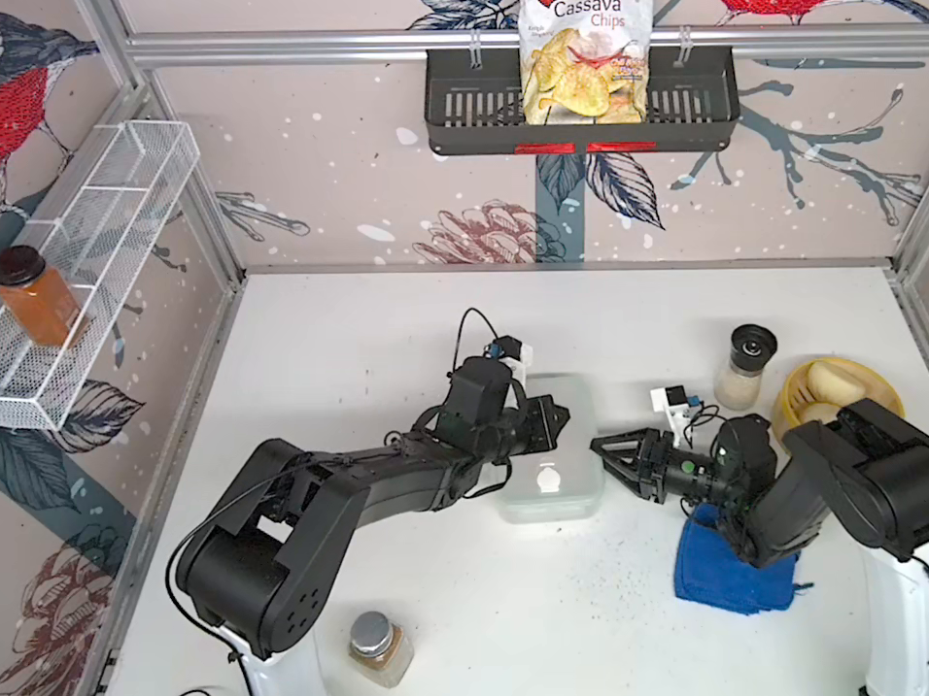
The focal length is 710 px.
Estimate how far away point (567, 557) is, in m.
0.908
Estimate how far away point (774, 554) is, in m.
0.775
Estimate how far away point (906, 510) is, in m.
0.562
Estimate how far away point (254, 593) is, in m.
0.481
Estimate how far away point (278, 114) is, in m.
1.057
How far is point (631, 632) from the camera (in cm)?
85.0
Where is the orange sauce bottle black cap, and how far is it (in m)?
(35, 298), 0.673 m
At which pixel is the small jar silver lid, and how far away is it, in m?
(372, 634), 0.740 m
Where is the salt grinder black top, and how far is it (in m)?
(753, 347), 0.977 m
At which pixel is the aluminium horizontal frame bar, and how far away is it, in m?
(143, 46), 0.942 m
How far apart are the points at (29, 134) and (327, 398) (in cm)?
49.6
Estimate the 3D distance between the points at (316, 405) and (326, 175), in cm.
37.1
